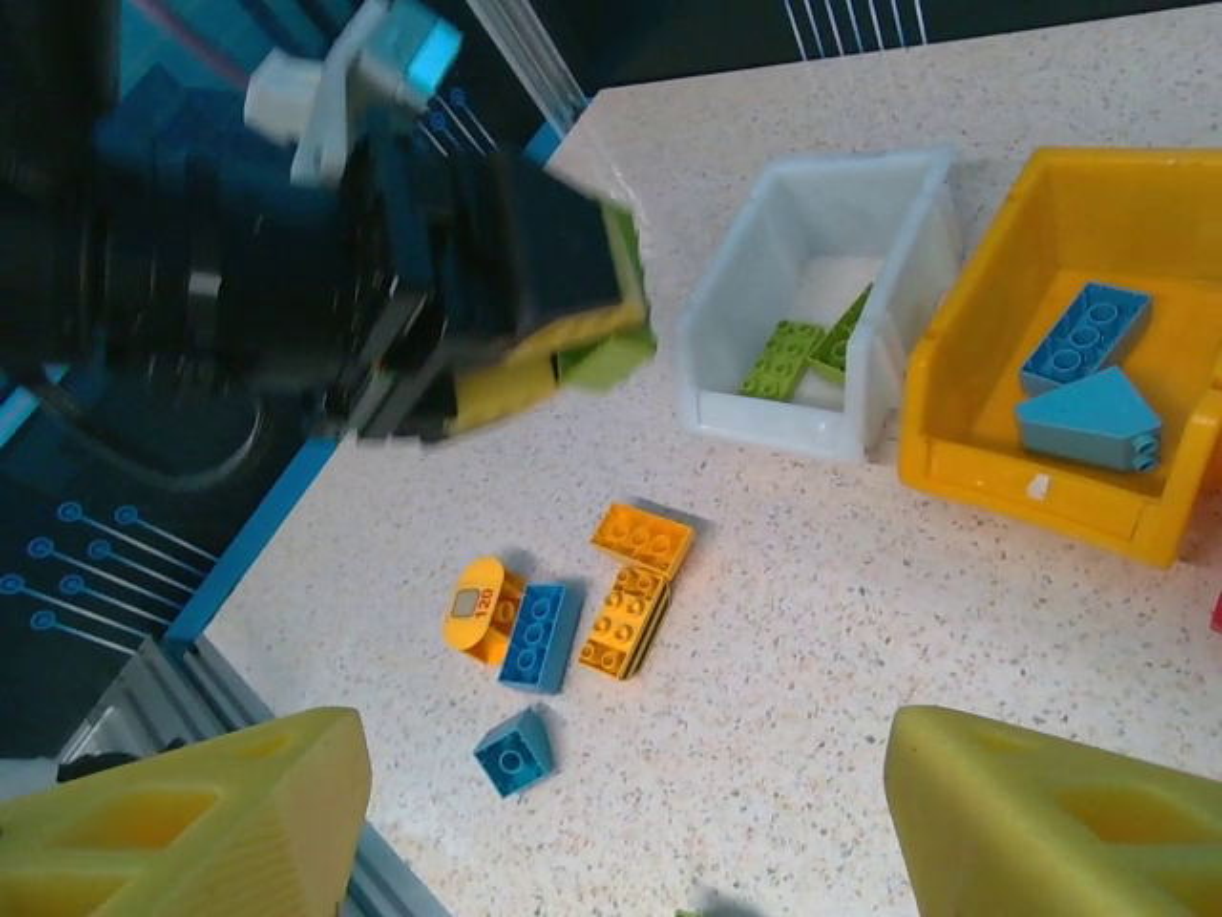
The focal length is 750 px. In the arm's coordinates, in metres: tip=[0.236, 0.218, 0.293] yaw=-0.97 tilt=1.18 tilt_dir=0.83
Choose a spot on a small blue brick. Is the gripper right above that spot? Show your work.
Small blue brick: at (1104, 319)
Where the gripper would land: below the picture
Gap right in the picture ≈ 0.141 m
Gap up in the picture ≈ 0.264 m
Picture right, in the arm's axes = (cos(yaw), sin(yaw)) = (cos(-0.97), sin(-0.97)) = (0.565, -0.825)
Picture up, in the arm's axes = (-sin(yaw), cos(yaw)) = (0.825, 0.565)
Move = gap right * picture right + gap up * picture up = 0.141 * (0.565, -0.825) + 0.264 * (0.825, 0.565) = (0.297, 0.033) m
Target = tip + move = (0.236, 0.218) + (0.297, 0.033) = (0.533, 0.251) m
Length of the move = sqrt(0.297^2 + 0.033^2) = 0.299 m
Lined up (within 0.02 m)? 0.299 >= 0.02, so no
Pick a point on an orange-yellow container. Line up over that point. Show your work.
Orange-yellow container: at (1121, 218)
Where the gripper would land: below the picture
Gap right in the picture ≈ 0.162 m
Gap up in the picture ≈ 0.296 m
Picture right, in the arm's axes = (cos(yaw), sin(yaw)) = (cos(-0.97), sin(-0.97)) = (0.565, -0.825)
Picture up, in the arm's axes = (-sin(yaw), cos(yaw)) = (0.825, 0.565)
Move = gap right * picture right + gap up * picture up = 0.162 * (0.565, -0.825) + 0.296 * (0.825, 0.565) = (0.336, 0.034) m
Target = tip + move = (0.236, 0.218) + (0.336, 0.034) = (0.572, 0.252) m
Length of the move = sqrt(0.336^2 + 0.034^2) = 0.338 m
Lined up before moving (within 0.02 m)? 0.338 >= 0.02, so no
